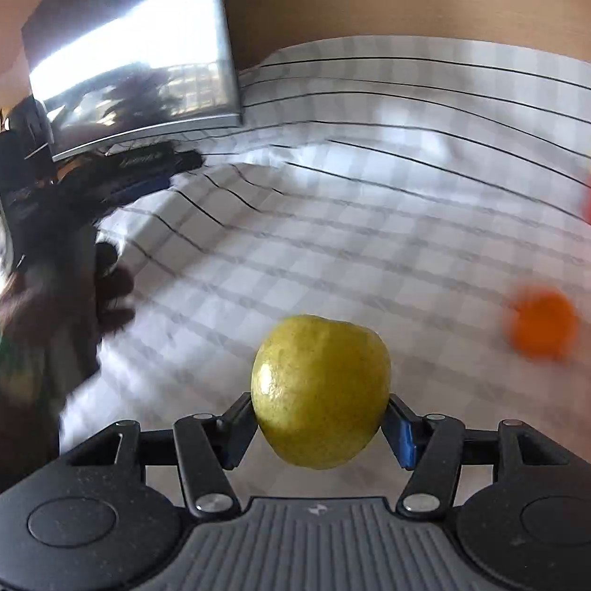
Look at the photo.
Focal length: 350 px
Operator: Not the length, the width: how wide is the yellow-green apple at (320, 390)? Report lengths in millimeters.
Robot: 46 mm
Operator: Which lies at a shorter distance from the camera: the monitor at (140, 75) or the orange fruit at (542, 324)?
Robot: the orange fruit
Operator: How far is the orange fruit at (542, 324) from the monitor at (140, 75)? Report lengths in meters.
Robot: 0.551 m
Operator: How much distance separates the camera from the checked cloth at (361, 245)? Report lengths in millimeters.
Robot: 304 mm
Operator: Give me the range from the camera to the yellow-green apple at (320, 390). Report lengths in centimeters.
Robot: 10.3 cm
